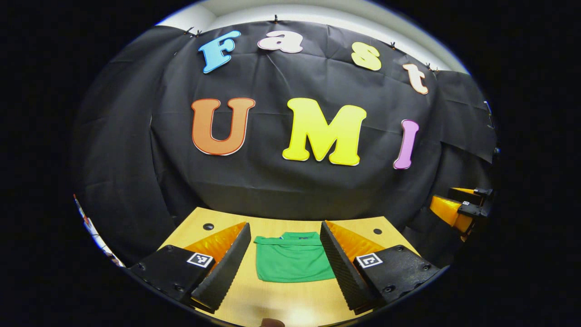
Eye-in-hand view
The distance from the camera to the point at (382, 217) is 28.0 in.
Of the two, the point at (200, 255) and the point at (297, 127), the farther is the point at (297, 127).
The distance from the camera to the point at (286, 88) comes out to 20.2 in.
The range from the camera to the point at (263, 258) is 17.2 in.
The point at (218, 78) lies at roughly 19.7 in from the camera.
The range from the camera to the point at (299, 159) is 22.5 in.
